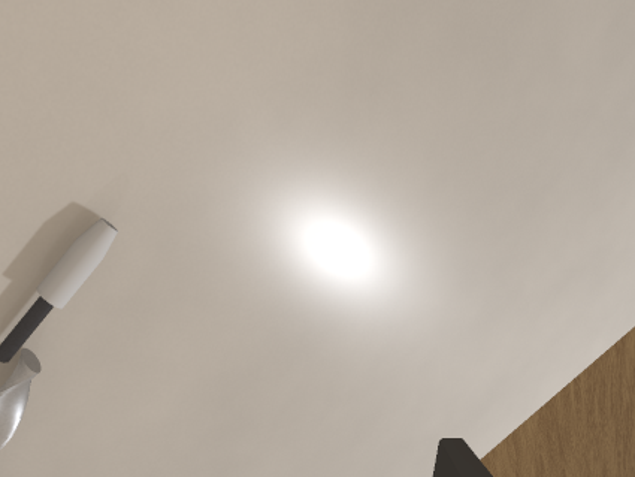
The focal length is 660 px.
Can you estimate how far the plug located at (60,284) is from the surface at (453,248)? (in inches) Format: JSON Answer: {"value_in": 5.3}
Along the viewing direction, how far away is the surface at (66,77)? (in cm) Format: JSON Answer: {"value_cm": 12.5}
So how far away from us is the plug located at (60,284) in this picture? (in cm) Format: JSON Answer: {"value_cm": 13.6}
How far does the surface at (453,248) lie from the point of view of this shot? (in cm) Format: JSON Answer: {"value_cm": 22.8}
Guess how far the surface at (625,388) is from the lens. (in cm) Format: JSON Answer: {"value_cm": 246.3}
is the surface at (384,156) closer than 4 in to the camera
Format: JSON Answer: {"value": false}
